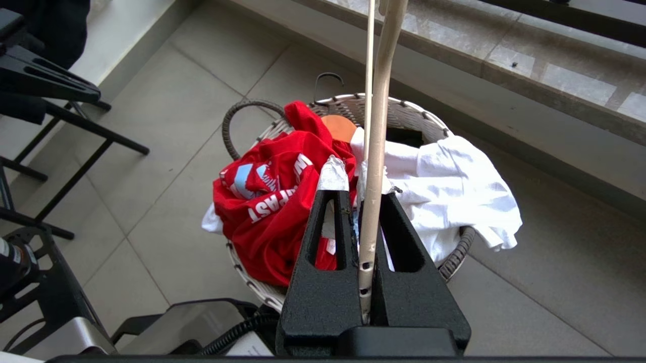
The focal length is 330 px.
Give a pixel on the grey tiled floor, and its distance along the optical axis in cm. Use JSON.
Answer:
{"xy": [176, 76], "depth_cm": 125.2}

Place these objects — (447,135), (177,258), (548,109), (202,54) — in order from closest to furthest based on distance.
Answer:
(447,135)
(548,109)
(177,258)
(202,54)

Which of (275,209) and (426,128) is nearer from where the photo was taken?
(275,209)

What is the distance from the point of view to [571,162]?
593 mm

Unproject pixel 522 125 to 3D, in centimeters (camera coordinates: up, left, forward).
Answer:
(10.6, -36.8, 60.8)

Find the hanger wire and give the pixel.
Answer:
(375,150)

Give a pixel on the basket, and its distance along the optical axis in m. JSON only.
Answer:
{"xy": [403, 113], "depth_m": 0.488}

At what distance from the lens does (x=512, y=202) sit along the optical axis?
15.14 inches

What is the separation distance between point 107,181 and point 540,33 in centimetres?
132.9

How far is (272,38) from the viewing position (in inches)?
44.17

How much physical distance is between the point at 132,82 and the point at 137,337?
1.099 m

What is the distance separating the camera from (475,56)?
1.725 feet

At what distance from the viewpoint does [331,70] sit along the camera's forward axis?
98.1cm

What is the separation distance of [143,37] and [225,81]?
46.5 centimetres

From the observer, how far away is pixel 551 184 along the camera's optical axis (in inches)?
26.22

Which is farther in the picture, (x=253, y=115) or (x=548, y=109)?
(x=253, y=115)

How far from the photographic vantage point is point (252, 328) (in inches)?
20.30

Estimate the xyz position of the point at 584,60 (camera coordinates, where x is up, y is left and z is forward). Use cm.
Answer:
(17.3, -36.7, 46.0)

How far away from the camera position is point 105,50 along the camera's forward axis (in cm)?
123.8

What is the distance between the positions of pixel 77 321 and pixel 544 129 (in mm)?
843
